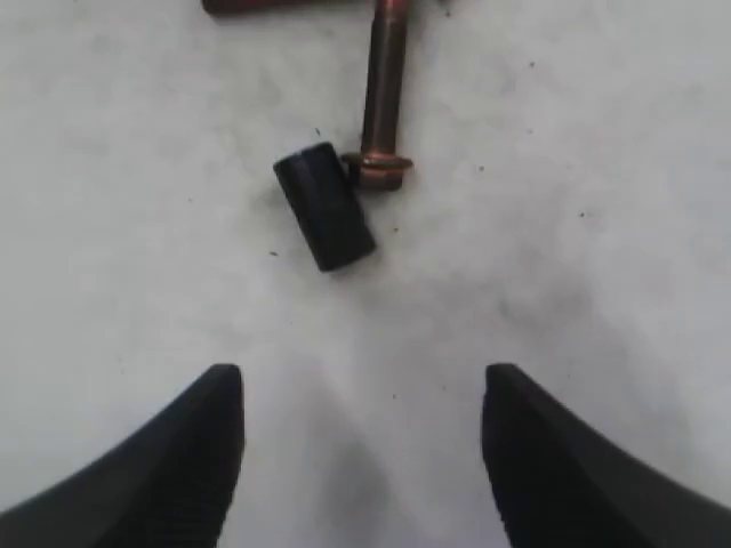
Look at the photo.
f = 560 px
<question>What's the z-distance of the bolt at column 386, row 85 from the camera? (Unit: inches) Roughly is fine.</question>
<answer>6</answer>
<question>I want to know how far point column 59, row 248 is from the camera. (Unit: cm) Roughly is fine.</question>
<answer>16</answer>
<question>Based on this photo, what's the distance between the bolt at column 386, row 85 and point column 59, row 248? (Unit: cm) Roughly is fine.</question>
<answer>10</answer>
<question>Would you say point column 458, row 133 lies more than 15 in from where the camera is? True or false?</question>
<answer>False.</answer>
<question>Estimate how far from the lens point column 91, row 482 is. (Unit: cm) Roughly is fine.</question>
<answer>7</answer>
